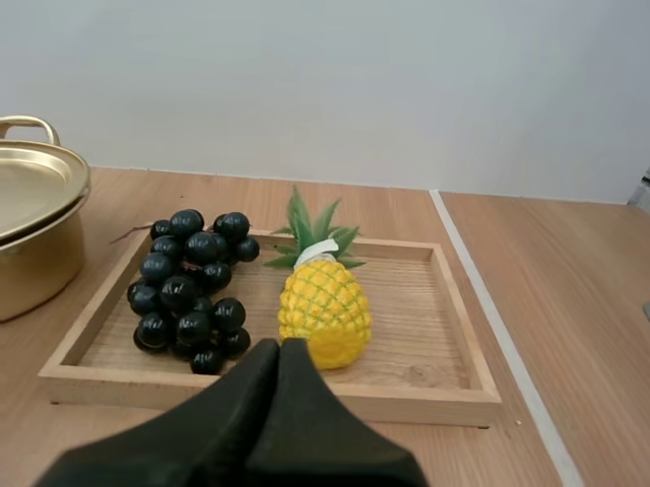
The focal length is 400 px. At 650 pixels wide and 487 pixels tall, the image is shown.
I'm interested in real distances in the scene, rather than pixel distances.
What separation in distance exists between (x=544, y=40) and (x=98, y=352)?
0.489m

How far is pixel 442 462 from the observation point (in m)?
0.218

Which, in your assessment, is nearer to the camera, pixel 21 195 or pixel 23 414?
pixel 23 414

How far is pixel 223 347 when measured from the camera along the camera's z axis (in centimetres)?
24.4

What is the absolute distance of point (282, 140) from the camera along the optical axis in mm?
461

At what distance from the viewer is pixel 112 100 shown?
43.2 centimetres

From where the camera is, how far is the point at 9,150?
32.2 cm

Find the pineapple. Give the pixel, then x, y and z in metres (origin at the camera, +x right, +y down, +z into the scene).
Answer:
(323, 310), at (-0.002, 0.036, 0.222)

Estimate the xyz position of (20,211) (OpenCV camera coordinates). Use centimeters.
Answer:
(-20.7, -2.4, 26.2)

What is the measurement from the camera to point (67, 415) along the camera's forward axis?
0.224 meters

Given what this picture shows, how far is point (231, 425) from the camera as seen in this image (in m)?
0.062

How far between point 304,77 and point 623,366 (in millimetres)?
387

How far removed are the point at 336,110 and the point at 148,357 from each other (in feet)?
1.051

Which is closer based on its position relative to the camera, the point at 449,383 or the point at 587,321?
the point at 449,383

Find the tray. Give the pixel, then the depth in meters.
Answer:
(406, 402), 0.225 meters

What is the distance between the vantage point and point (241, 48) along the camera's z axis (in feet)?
1.318

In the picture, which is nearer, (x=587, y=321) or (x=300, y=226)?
(x=300, y=226)

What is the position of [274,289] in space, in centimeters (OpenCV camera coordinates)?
(-4.2, 3.3, 31.3)

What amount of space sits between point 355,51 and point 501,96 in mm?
170
